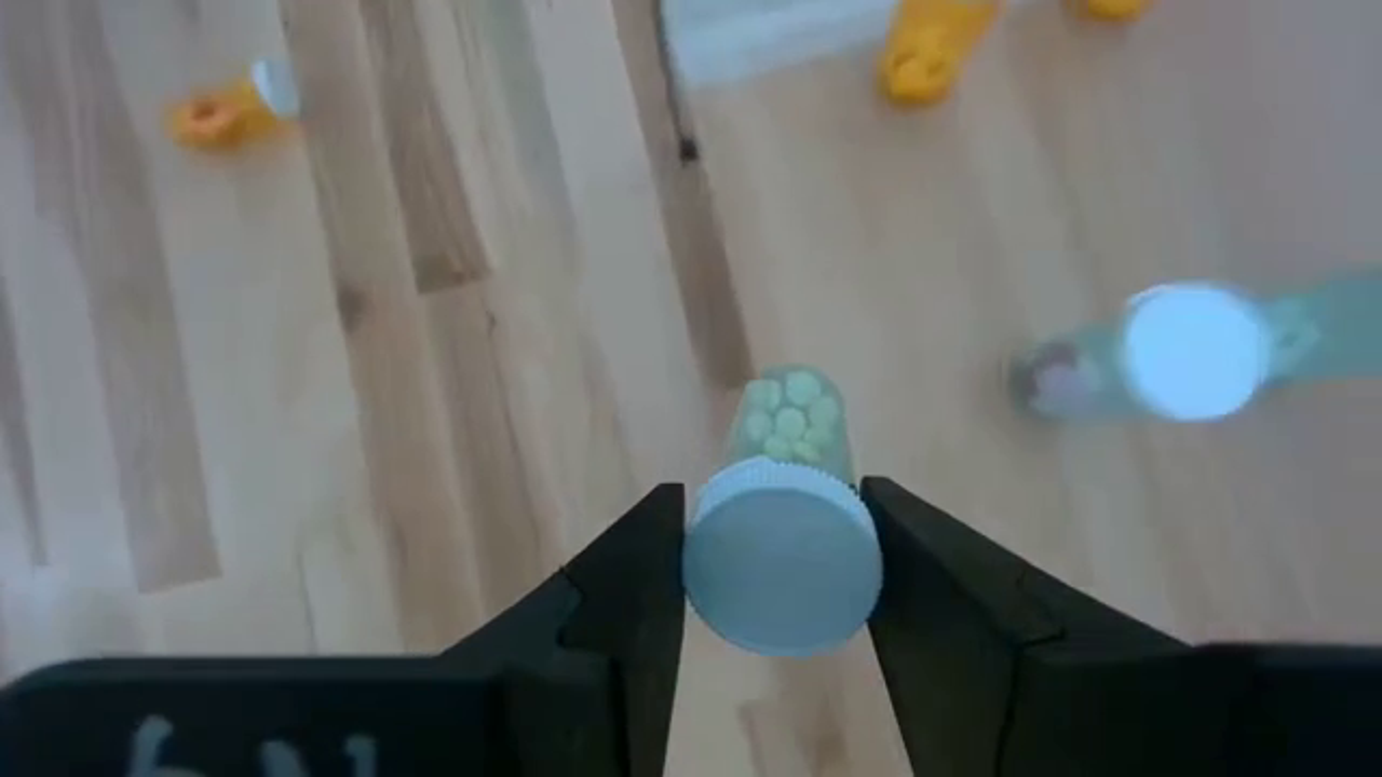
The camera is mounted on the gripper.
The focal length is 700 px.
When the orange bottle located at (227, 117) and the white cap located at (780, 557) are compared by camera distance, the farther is the orange bottle.
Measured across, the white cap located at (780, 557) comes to 2.5 centimetres.
